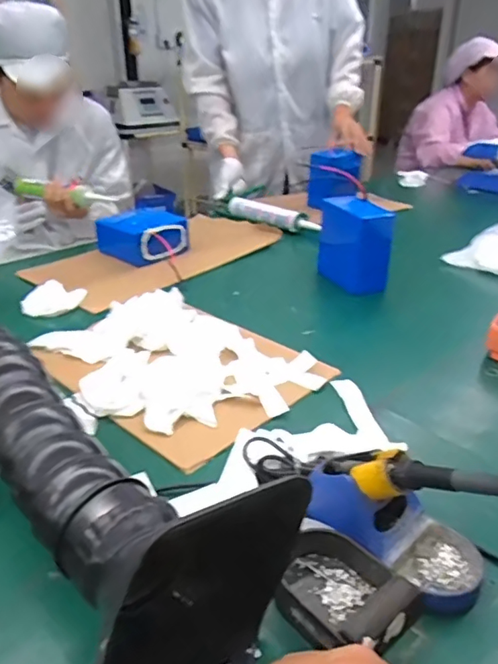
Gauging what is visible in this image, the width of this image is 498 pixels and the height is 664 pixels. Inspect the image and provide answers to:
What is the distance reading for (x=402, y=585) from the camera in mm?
387

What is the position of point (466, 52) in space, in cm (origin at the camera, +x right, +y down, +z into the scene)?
(71.6, -92.1, 173.7)

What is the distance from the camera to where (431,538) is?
1.469 ft

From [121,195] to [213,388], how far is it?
925 mm

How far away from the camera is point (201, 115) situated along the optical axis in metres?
1.34

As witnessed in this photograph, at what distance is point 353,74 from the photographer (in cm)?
134.9

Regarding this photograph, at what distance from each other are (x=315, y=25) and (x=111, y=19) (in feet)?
5.13

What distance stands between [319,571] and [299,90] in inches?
48.78

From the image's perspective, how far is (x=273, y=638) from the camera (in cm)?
39.2

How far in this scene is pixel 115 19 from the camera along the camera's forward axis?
2.46 metres

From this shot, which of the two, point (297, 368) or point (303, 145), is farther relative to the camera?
point (303, 145)

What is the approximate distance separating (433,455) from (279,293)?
1.393ft

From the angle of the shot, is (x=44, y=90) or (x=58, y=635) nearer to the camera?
(x=58, y=635)

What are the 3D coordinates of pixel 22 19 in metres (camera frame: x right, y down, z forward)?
(-0.464, -0.640, 1.079)

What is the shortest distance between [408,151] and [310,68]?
805mm

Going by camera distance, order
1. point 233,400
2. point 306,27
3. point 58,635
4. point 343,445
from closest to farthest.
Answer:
point 58,635
point 343,445
point 233,400
point 306,27

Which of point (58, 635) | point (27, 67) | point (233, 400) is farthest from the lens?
point (27, 67)

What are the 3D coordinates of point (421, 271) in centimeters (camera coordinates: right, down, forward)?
(34.1, -12.0, 103.9)

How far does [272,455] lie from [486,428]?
253mm

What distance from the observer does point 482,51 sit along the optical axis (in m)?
1.72

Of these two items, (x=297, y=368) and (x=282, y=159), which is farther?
(x=282, y=159)

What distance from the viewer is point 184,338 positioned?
753mm

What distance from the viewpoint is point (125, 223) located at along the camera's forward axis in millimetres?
1000
